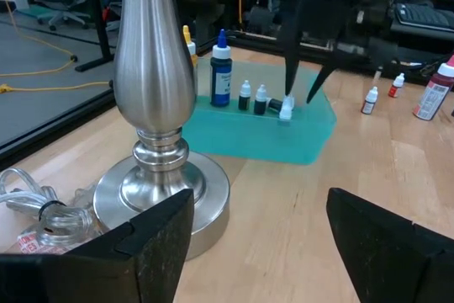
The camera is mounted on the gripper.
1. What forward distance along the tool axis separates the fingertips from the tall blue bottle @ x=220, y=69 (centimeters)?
34.6
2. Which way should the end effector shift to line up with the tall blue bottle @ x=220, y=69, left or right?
left
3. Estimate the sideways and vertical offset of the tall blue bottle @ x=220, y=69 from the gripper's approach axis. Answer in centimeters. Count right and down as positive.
(-4.0, -3.5)
